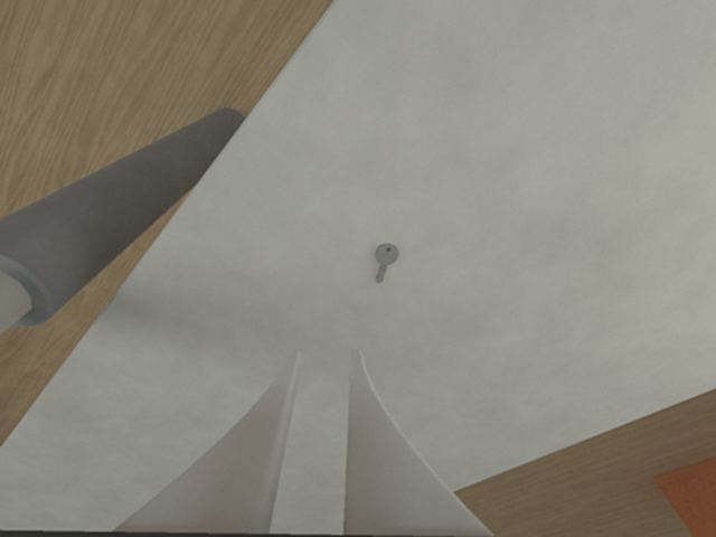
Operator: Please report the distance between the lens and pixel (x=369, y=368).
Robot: Approximately 38.1 cm.
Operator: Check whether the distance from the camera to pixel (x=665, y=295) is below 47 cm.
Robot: Yes.
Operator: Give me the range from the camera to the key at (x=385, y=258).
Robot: Approximately 29.1 cm.
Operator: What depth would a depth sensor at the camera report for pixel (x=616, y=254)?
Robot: Approximately 29.7 cm.
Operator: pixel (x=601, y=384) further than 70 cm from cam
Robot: No.
